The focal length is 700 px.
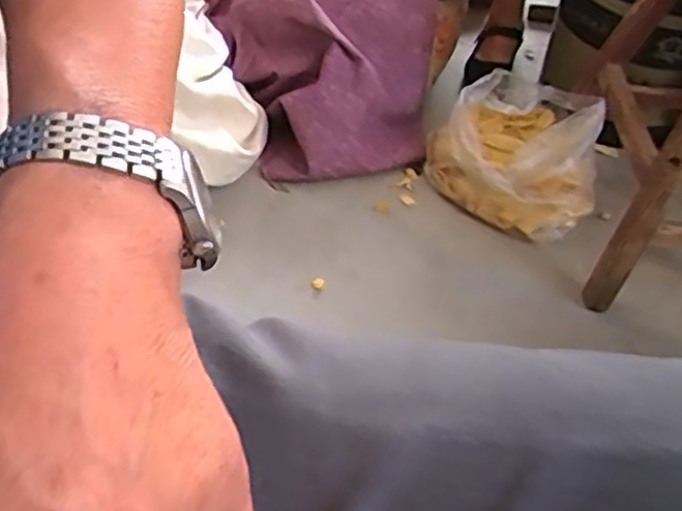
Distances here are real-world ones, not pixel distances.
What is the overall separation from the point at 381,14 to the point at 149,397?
1.039 m

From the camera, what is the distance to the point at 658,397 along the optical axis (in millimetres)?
279

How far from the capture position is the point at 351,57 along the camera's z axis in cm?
107.3

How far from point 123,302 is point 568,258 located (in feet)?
3.003

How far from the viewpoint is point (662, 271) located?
1.048m

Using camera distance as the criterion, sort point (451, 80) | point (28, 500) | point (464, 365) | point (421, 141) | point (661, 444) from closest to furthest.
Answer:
point (28, 500) → point (661, 444) → point (464, 365) → point (421, 141) → point (451, 80)

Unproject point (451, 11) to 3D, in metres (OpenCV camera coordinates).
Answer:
(0.191, -0.421, 1.203)

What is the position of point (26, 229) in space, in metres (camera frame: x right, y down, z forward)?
(-0.087, -0.007, 0.191)

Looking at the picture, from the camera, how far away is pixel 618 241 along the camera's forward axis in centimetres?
88.8

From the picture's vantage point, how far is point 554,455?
265 mm

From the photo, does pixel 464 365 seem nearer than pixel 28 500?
No

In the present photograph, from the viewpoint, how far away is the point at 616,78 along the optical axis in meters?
1.022

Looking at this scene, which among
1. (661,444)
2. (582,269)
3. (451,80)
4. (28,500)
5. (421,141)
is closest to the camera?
(28,500)

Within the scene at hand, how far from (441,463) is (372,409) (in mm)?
34

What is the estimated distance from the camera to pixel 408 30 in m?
1.130

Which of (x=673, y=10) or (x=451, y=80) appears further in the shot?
(x=451, y=80)

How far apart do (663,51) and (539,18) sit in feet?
1.578

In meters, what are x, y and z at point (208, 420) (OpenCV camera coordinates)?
(-0.040, 0.050, 0.210)

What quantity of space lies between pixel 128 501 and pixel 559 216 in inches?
37.47

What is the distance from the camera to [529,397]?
28.1cm

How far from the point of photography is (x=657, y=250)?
1068 millimetres

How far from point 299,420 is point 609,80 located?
910 mm

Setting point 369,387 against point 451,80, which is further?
point 451,80
